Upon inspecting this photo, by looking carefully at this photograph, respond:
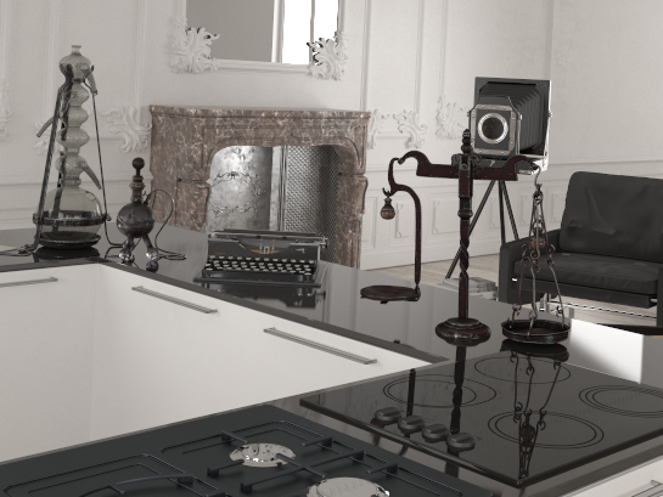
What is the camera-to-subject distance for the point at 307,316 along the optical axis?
270cm

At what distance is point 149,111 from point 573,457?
5.46 metres

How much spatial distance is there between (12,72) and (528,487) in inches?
205

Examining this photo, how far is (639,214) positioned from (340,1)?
2.79 m

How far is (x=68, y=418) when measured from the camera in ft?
11.2

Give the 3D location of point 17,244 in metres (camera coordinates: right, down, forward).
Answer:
(-1.01, -0.02, 3.55)

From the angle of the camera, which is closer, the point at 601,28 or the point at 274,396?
the point at 274,396

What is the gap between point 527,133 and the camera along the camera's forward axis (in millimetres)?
6735

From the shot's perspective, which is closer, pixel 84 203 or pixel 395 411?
pixel 395 411

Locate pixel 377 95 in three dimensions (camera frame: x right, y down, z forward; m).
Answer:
(0.35, -1.17, 8.18)

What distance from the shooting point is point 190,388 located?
10.1ft

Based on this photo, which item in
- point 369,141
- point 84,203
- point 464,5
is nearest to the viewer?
point 84,203

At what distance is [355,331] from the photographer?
2.57 m

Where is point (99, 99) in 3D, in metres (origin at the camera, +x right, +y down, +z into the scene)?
(-1.42, -0.92, 6.60)

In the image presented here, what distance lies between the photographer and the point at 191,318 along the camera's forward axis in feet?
10.0

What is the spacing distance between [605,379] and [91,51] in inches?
196

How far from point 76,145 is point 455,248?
584cm

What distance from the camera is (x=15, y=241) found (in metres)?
3.62

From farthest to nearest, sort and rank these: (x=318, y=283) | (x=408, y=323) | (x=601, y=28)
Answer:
(x=601, y=28) > (x=318, y=283) > (x=408, y=323)

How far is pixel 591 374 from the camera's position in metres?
2.24

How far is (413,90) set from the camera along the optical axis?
844cm

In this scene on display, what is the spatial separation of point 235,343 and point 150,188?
164 inches

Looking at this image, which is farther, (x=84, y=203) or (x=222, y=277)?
(x=84, y=203)
